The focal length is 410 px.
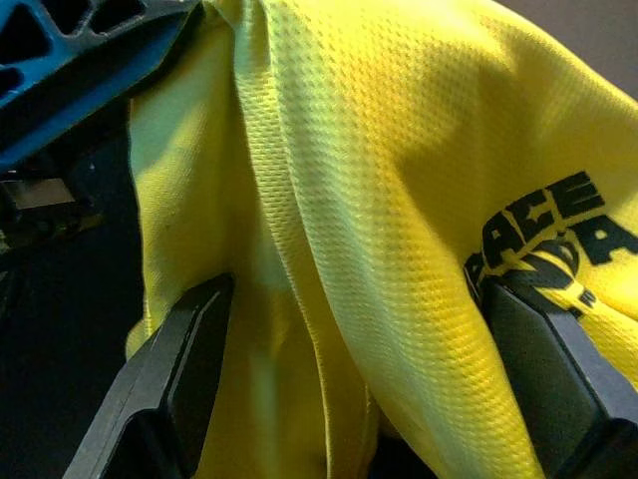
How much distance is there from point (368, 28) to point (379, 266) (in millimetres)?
38

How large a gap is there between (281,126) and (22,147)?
67 mm

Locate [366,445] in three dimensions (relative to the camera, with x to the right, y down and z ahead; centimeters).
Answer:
(1.4, 6.2, 11.9)

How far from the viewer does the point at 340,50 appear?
62 millimetres

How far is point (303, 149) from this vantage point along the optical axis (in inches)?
2.56

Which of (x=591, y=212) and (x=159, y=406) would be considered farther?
(x=591, y=212)

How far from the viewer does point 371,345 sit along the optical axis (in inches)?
3.32

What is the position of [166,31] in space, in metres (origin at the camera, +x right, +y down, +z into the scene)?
(-0.028, -0.038, 0.075)

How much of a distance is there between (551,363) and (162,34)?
0.09 m

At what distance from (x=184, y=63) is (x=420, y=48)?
0.05 metres

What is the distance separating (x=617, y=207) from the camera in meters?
0.10

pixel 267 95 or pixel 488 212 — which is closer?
pixel 267 95

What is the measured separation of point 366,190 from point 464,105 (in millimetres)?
28

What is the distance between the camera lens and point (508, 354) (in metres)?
0.08

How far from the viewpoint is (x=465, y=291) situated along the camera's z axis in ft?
0.23

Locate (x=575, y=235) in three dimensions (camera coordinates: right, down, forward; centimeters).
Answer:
(6.7, 0.0, 10.5)

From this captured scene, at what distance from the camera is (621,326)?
83mm

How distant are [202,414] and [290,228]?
0.153 feet

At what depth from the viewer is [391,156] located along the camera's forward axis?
6.5cm

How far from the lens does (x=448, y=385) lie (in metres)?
0.07
